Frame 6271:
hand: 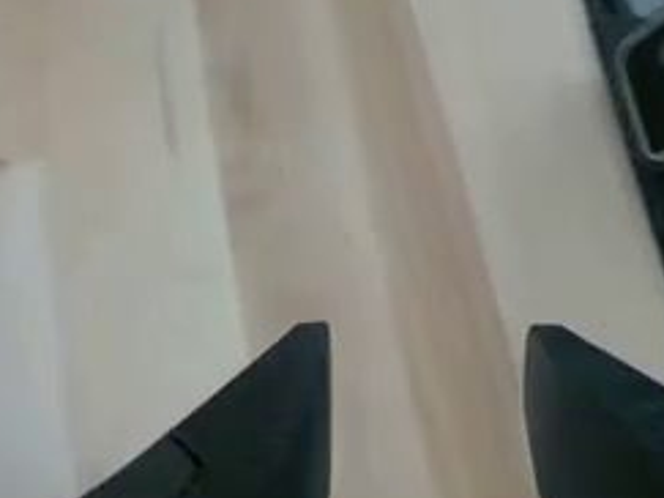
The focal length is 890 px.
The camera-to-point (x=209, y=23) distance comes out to 26.1 cm.
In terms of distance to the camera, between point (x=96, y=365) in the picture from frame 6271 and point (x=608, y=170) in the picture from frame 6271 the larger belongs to point (x=608, y=170) in the picture from frame 6271.
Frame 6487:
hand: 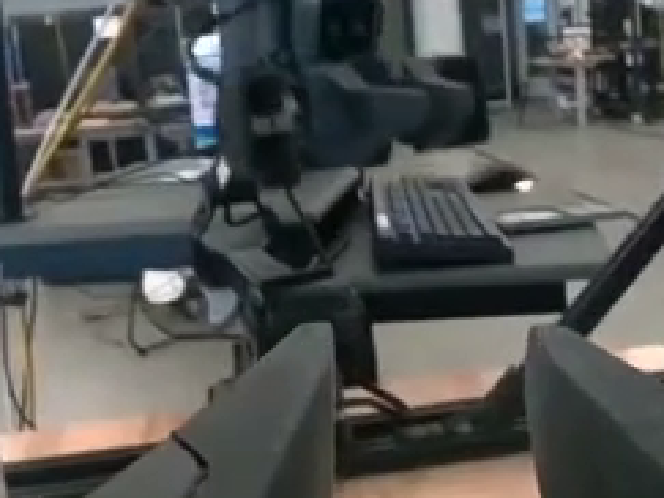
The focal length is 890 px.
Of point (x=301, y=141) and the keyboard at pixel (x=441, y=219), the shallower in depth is point (x=301, y=141).
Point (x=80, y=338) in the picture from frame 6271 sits 22.3 cm from the camera.
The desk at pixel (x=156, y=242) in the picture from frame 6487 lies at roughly 102.8 cm from the camera.
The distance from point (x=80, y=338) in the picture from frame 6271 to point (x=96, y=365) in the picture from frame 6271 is 0.8 cm.
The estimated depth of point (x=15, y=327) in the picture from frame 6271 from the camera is 21.9 cm.
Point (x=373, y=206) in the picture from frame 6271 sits 26.0 cm from the camera.
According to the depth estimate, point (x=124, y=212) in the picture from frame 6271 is 23.6 cm from the camera.
